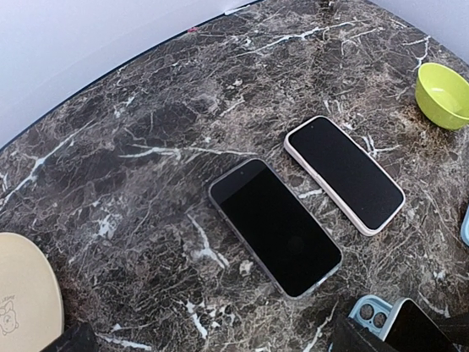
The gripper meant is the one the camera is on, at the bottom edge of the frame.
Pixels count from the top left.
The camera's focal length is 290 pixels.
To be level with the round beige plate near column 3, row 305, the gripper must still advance 12.6 centimeters.
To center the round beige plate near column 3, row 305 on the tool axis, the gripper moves 25.0 centimeters to the left and 15.3 centimeters down.
